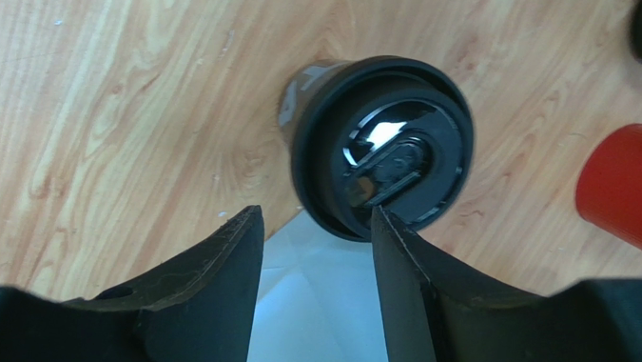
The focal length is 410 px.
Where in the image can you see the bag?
(319,323)

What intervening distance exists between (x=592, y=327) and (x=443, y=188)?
158mm

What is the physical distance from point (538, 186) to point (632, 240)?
0.301 ft

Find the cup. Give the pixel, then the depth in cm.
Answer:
(380, 157), 17.2 cm

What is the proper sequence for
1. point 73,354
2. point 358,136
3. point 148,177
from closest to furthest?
point 73,354 < point 358,136 < point 148,177

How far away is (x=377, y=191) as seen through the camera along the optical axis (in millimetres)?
181

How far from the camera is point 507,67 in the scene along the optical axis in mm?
307

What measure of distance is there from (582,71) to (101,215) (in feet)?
1.238

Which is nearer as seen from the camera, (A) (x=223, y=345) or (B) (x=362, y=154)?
(A) (x=223, y=345)

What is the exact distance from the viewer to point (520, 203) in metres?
0.372

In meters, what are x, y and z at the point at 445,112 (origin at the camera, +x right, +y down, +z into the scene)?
(0.053, -0.029, 0.174)

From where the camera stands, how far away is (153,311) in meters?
0.055

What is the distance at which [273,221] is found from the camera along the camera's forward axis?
0.957 feet

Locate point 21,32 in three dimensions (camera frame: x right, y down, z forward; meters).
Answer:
(-0.149, -0.074, 0.199)

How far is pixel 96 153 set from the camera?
23.4 cm

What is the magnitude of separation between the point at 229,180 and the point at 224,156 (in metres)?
0.017

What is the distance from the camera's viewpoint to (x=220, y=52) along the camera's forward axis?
23.4cm

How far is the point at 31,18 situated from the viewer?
19.8cm

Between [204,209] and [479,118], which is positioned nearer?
[204,209]
